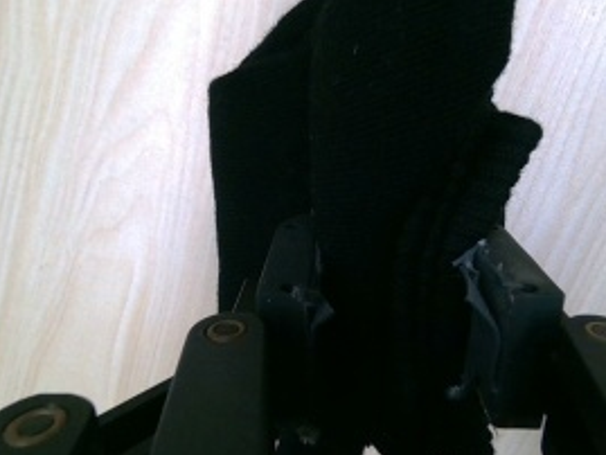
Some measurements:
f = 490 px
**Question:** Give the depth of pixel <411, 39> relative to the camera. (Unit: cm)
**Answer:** 7.9 centimetres

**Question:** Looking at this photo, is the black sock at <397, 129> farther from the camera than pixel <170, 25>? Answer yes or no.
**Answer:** No

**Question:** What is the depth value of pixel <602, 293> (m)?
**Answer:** 0.184 metres

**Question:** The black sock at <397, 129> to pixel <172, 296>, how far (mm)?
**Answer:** 169 millimetres

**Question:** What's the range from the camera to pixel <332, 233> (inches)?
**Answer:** 3.6 inches

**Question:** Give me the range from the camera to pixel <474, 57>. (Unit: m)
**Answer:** 0.079 metres

